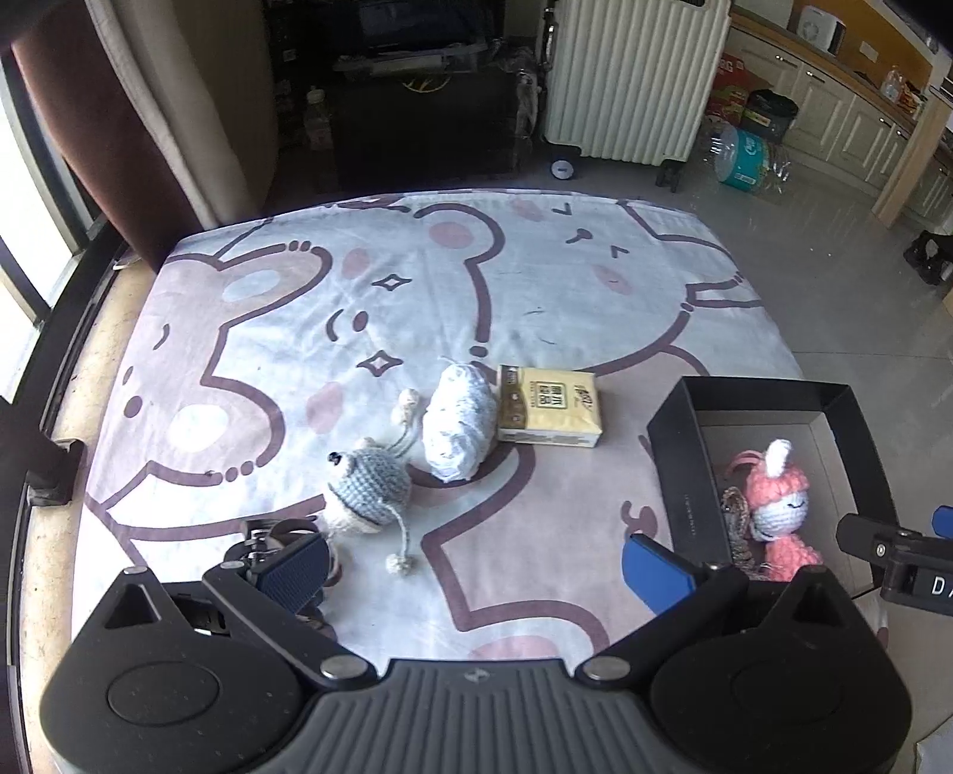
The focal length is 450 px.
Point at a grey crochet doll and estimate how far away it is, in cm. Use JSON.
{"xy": [368, 479], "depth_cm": 25.3}
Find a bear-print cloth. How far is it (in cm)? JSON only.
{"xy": [279, 337], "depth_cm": 36.8}
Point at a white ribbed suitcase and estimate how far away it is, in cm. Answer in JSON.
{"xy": [610, 108], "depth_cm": 69.3}
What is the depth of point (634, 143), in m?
0.765
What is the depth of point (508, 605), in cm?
26.7
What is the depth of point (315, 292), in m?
0.396
